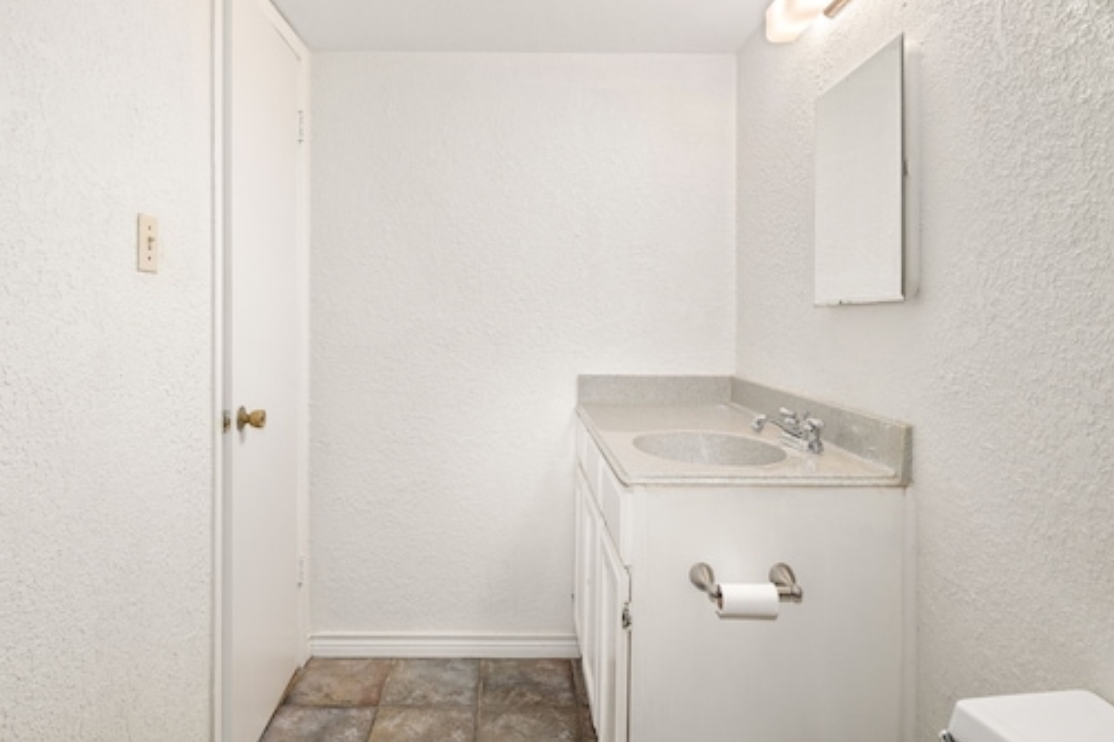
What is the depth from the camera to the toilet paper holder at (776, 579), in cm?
126.8
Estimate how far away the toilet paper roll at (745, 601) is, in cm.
118.3
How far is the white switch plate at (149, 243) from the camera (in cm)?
130.6
